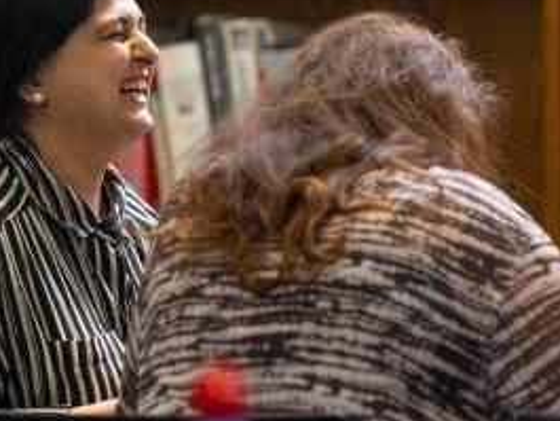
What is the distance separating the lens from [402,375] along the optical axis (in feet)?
14.2

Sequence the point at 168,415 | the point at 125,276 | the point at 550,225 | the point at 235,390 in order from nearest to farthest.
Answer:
the point at 235,390 → the point at 168,415 → the point at 125,276 → the point at 550,225

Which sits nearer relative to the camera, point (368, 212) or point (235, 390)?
point (235, 390)

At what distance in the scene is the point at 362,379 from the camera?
4.31 meters

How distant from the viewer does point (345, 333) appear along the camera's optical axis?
14.1 feet

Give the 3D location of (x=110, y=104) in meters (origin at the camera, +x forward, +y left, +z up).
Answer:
(5.97, 0.24, 0.15)

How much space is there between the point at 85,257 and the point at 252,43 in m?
2.27

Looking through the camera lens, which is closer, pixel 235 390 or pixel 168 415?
pixel 235 390

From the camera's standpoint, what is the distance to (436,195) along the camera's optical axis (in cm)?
435

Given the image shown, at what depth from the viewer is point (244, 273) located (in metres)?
4.37

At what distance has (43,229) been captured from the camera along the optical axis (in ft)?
18.4

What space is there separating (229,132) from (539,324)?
19.1 inches

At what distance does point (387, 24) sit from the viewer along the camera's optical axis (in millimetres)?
4803

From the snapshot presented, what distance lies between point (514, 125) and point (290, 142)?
3757 millimetres

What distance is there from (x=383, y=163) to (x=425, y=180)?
0.08 metres

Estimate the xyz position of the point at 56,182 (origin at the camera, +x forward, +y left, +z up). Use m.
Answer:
(5.75, 0.30, 0.04)

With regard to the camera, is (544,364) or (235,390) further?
(544,364)

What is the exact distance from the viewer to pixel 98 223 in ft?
19.0

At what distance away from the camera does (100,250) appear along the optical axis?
5747 mm

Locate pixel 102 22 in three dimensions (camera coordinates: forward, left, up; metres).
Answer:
(6.11, 0.26, 0.27)

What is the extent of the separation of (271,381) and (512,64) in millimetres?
4005

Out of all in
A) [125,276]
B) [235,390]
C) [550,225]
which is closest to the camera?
[235,390]

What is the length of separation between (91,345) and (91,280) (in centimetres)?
17
